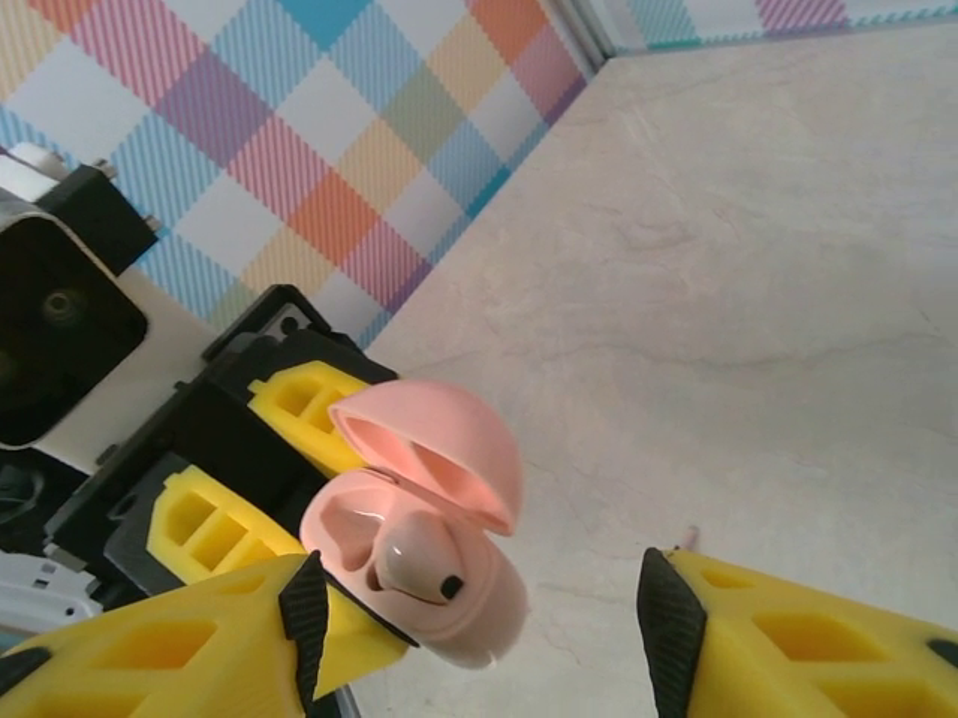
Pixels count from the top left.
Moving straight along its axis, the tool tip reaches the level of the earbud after 6 mm.
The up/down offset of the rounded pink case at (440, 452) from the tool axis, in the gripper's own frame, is 17 mm up.
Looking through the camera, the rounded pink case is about 95 mm away.
